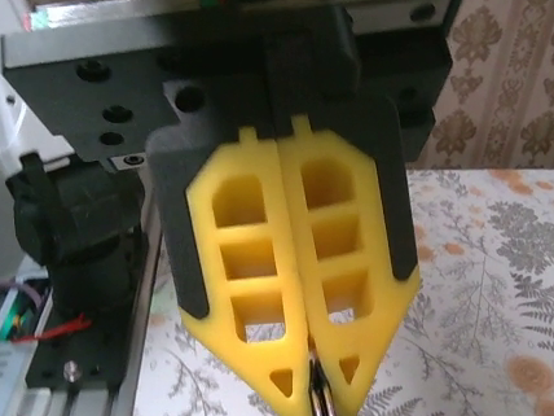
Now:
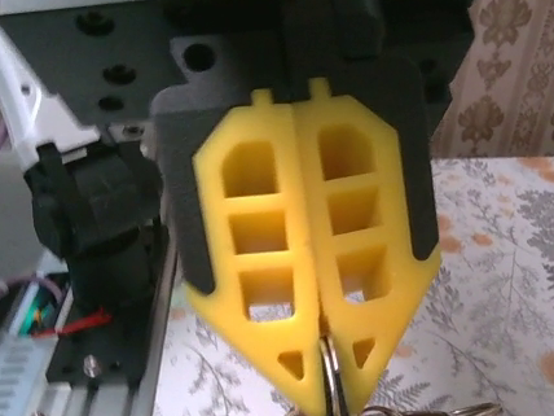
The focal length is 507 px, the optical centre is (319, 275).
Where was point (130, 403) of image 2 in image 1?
[109, 407]
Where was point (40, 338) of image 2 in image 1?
[20, 344]
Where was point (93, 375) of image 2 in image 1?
[73, 379]
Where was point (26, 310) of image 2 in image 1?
[5, 315]
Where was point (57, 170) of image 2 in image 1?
[40, 179]
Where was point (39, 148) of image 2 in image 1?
[22, 158]
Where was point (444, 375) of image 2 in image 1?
[415, 378]
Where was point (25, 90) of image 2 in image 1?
[10, 101]
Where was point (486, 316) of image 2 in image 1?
[456, 323]
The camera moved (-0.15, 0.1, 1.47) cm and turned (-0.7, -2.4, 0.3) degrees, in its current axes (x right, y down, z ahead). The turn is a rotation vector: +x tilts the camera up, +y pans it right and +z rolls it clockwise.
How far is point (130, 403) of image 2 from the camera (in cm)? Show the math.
Same point in image 1: (109, 407)
Lens distortion: small
Without the rotation = (109, 407) rotated by (0.7, 2.4, -0.3) degrees = (135, 399)
Disparity in x = 135 - 130 = 5 px, too small to triangulate
Estimated depth: about 37.1 cm
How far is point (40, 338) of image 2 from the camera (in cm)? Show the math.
Same point in image 1: (20, 344)
Lens distortion: small
Without the rotation = (20, 344) rotated by (0.7, 2.4, -0.3) degrees = (49, 338)
Disparity in x = 49 - 40 = 9 px, too small to triangulate
Estimated depth: about 41.2 cm
